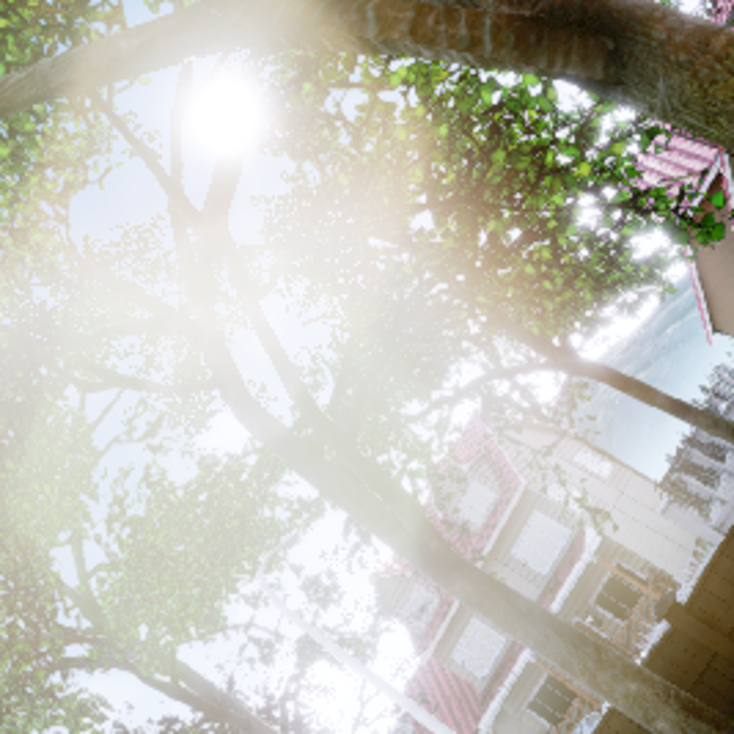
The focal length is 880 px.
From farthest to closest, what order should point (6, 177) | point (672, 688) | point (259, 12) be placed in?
1. point (672, 688)
2. point (6, 177)
3. point (259, 12)

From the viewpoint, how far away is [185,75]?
1264cm

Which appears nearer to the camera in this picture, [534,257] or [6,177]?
[6,177]

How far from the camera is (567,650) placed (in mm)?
10544

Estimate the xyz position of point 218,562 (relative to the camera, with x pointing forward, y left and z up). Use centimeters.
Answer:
(1366, 241, -298)

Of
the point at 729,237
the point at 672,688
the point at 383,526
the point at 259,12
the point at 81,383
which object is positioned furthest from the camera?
the point at 729,237

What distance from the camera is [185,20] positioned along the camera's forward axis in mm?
4071

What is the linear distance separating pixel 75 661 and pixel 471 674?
14856 millimetres

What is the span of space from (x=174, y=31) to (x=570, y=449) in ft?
120

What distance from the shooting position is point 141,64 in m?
4.14

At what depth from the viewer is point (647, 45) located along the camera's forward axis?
3944mm

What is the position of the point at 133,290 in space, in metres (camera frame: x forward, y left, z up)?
(13.90, 3.90, 1.30)

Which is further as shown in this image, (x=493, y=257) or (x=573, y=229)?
(x=493, y=257)

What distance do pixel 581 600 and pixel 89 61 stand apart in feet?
104

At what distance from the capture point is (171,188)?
8.11 metres

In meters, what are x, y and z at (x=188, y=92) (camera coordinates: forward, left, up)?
(12.71, 2.75, 4.16)

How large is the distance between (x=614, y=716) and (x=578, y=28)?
983cm

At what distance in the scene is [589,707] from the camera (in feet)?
104

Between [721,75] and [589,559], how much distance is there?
93.0 ft

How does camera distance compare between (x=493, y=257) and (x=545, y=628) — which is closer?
(x=545, y=628)

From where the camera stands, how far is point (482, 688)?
35.1 m

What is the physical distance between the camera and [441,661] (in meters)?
35.6

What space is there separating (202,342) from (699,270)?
87.7 feet
